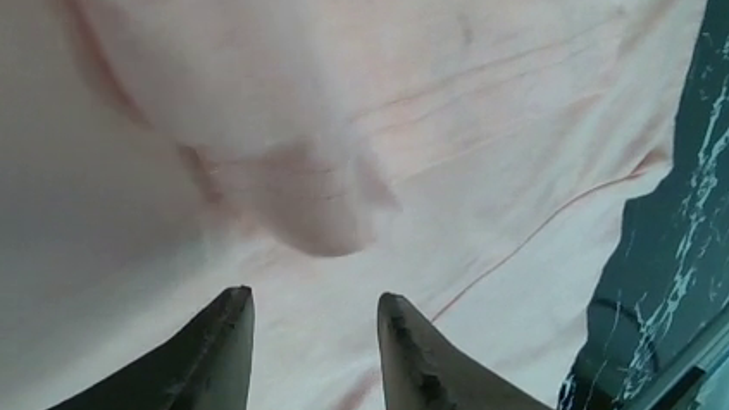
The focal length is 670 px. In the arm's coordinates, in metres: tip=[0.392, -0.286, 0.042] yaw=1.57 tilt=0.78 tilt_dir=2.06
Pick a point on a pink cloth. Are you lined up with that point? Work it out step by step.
Pink cloth: at (395, 30)
Spot straight below the gripper: (247, 260)
Offset right in the image: about 0.043 m
Offset up in the image: about 0.050 m
Image right, in the arm's axes = (cos(yaw), sin(yaw)) = (cos(1.57), sin(1.57)) = (0.001, 1.000)
Image up, in the arm's axes = (-sin(yaw), cos(yaw)) = (-1.000, 0.001)
Move = offset right * image right + offset up * image up = 0.043 * (0.001, 1.000) + 0.050 * (-1.000, 0.001) = (-0.050, 0.043) m
Target = tip + move = (0.392, -0.286) + (-0.050, 0.043) = (0.342, -0.243) m
Distance to move = sqrt((-0.050)^2 + 0.043^2) = 0.066 m
Lined up (within 0.02 m)? 0.066 >= 0.02, so no
